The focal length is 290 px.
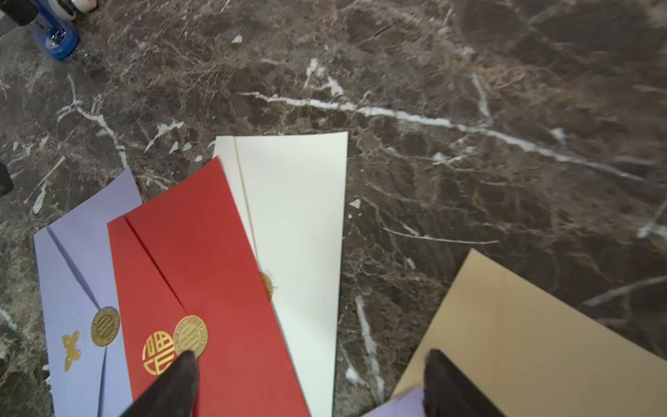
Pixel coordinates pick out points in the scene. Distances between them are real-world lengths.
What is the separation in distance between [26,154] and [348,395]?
0.37 meters

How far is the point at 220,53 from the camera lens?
0.860 feet

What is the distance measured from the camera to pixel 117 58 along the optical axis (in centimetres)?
28.5

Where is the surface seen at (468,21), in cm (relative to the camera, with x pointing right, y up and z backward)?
(10.2, 13.4, -22.9)

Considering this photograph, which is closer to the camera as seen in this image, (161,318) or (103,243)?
(161,318)

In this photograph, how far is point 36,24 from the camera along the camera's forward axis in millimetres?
277

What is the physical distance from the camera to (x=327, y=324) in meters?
0.18

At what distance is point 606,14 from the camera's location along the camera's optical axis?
21.4 cm

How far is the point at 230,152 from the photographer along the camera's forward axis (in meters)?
0.23

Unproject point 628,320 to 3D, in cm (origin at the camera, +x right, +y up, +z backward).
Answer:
(15.2, -5.4, -16.5)

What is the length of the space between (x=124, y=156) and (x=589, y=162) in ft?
1.15

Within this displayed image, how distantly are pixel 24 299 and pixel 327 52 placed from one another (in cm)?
32.5

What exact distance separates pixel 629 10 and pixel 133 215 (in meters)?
0.39

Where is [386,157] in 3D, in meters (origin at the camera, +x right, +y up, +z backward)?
(0.036, 0.034, -0.210)

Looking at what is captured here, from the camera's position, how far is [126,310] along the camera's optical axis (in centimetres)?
20.7

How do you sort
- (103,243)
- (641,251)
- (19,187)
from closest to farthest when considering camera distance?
(641,251) < (103,243) < (19,187)

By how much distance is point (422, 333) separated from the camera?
0.18 meters

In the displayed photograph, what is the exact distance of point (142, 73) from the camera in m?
0.27

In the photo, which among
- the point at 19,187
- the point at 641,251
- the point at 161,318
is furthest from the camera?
the point at 19,187

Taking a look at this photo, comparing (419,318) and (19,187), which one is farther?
(19,187)

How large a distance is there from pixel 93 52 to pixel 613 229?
0.47m

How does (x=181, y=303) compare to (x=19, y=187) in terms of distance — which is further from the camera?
(x=19, y=187)

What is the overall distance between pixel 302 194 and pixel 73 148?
0.24 m
